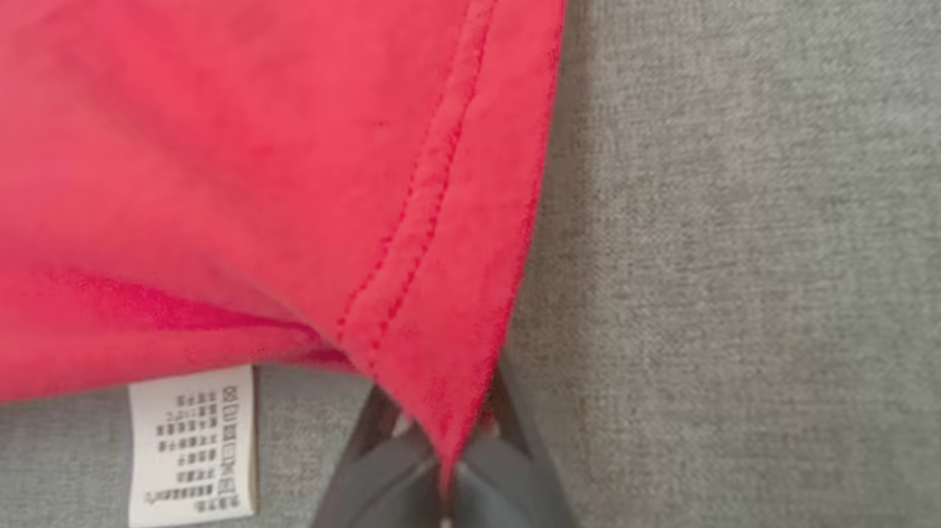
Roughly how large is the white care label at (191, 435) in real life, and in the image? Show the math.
True size ≈ 2.7 cm
Edge pixels: (190, 375), (193, 523)
Apparent size = √((193 − 190)² + (523 − 375)²) = 148 px
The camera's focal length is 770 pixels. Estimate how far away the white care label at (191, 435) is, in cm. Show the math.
Depth = focal length × true size ÷ apparent size = 770 × 2.7 ÷ 148 = 14.0 cm
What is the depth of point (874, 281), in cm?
9.9
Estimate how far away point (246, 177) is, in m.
0.144
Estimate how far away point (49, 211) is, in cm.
14.9
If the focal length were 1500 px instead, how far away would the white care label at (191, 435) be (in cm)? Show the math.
Depth = focal length × true size ÷ apparent size = 1500 × 2.7 ÷ 148 = 27.4 cm
